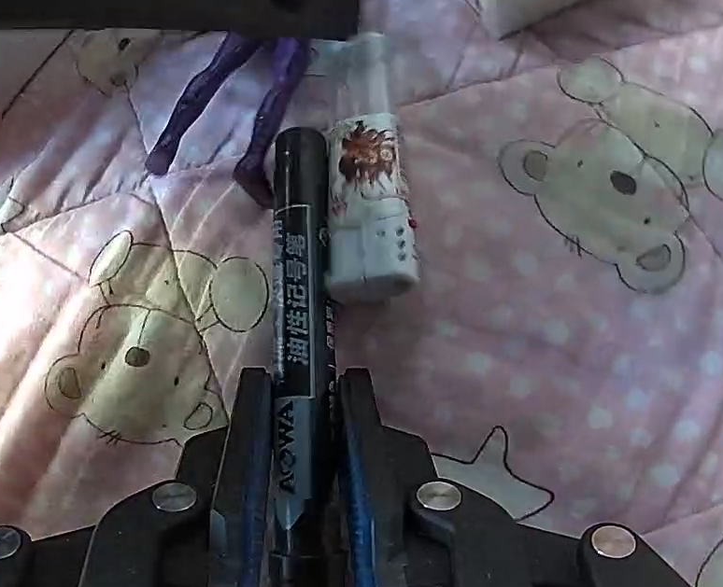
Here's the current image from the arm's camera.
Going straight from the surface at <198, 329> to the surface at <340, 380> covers 0.043 metres.
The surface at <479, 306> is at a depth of 0.128 metres.
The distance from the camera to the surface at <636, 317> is 0.119 metres.
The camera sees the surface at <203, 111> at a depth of 0.164 metres.
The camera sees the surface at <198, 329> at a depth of 0.140 metres.
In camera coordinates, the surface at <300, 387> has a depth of 0.117 metres.
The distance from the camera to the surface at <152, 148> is 0.164 metres.
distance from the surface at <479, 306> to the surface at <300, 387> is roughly 0.044 metres
